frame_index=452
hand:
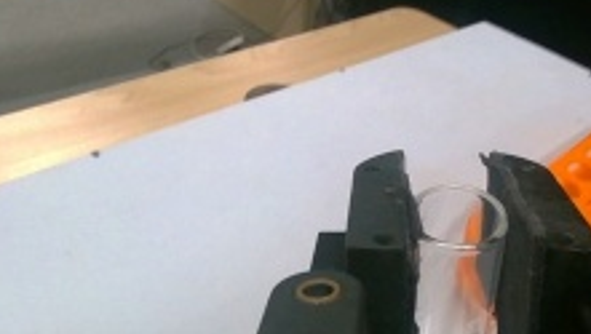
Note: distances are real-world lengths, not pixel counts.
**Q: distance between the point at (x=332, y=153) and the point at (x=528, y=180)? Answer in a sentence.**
The distance separating the point at (x=332, y=153) and the point at (x=528, y=180) is roughly 28.3 centimetres.

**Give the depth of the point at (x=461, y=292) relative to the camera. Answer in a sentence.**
Looking through the camera, the point at (x=461, y=292) is about 8.4 centimetres away.

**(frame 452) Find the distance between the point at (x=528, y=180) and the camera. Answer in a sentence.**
The range from the camera to the point at (x=528, y=180) is 9.2 centimetres.

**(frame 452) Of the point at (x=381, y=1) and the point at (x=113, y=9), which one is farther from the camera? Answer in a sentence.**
Given the point at (x=113, y=9) and the point at (x=381, y=1), the farther one from the lens is the point at (x=113, y=9).

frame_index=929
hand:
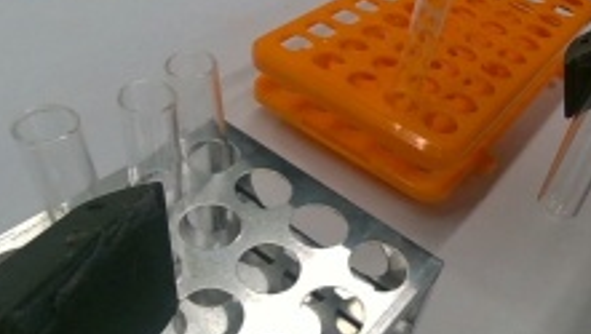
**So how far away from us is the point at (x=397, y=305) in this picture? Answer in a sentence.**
Relative to the camera, the point at (x=397, y=305) sits at a depth of 16.7 centimetres.

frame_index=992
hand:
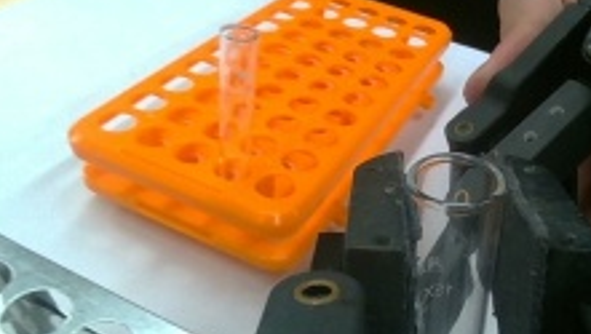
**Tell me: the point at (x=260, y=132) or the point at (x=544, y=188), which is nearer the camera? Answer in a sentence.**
Between the point at (x=544, y=188) and the point at (x=260, y=132), the nearer to the camera turns out to be the point at (x=544, y=188).

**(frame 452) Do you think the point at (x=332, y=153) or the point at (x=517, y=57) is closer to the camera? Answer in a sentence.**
Between the point at (x=332, y=153) and the point at (x=517, y=57), the lens is nearest to the point at (x=332, y=153).

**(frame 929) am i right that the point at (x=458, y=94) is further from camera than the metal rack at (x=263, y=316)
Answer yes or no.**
yes

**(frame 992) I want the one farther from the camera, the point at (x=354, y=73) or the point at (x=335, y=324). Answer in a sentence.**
Seen from the camera, of the point at (x=354, y=73) and the point at (x=335, y=324) the further one is the point at (x=354, y=73).

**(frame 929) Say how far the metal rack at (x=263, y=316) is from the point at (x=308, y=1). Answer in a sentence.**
The point at (x=308, y=1) lies at a distance from the metal rack at (x=263, y=316) of about 33.0 centimetres.

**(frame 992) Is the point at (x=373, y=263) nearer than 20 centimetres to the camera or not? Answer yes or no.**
yes

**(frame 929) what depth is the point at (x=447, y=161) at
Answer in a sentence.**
The distance from the camera to the point at (x=447, y=161) is 26.2 centimetres.

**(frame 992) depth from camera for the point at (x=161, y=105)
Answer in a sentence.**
The distance between the lens and the point at (x=161, y=105) is 32.1 centimetres.

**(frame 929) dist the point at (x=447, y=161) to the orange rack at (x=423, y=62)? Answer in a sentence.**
The distance of the point at (x=447, y=161) from the orange rack at (x=423, y=62) is about 4.8 centimetres.

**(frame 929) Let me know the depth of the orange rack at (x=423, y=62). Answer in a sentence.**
The camera sees the orange rack at (x=423, y=62) at a depth of 26.9 centimetres.

